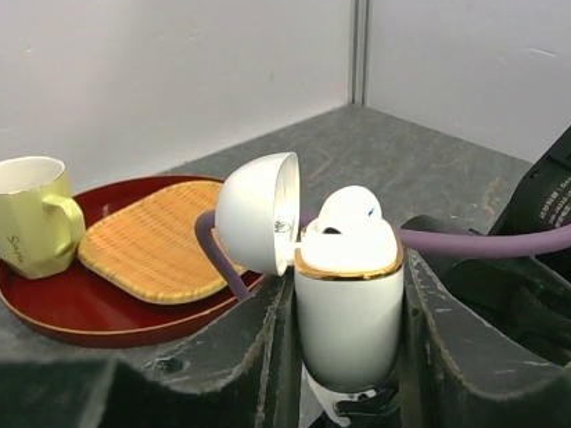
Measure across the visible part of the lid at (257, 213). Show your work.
Physical size: about 2.4 cm
Opposite edges: (257, 159), (257, 270)
Apparent size = 270 - 159 = 111 px
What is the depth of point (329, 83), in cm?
106.0
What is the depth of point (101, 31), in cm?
69.7
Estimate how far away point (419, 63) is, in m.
1.00
